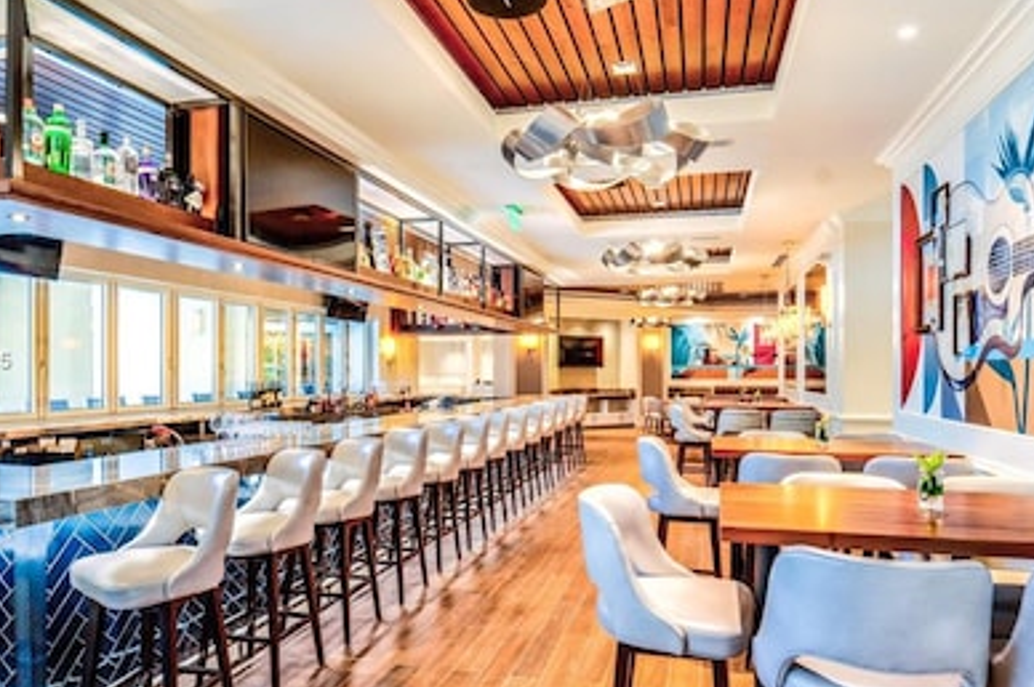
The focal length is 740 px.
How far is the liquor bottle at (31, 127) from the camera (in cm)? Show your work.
Edges: (32, 97), (31, 165)
Physical size ~ 24.5 cm
Size in the image = sqrt((32 - 31)**2 + (165 - 97)**2) = 68 px
Depth = focal length * physical size / size in the image = 740 * 24.5 / 68 = 266.6 cm
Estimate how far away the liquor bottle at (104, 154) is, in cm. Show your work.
Edges: (106, 130), (104, 185)
Physical size ~ 23.4 cm
Size in the image = sqrt((106 - 104)**2 + (185 - 130)**2) = 55 px
Depth = focal length * physical size / size in the image = 740 * 23.4 / 55 = 314.8 cm
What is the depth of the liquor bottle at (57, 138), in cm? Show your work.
Edges: (58, 102), (58, 173)
Physical size ~ 27.1 cm
Size in the image = 173 - 102 = 71 px
Depth = focal length * physical size / size in the image = 740 * 27.1 / 71 = 282.5 cm
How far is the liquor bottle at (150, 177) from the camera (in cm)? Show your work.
Edges: (149, 149), (149, 198)
Physical size ~ 23.3 cm
Size in the image = 198 - 149 = 49 px
Depth = focal length * physical size / size in the image = 740 * 23.3 / 49 = 351.9 cm
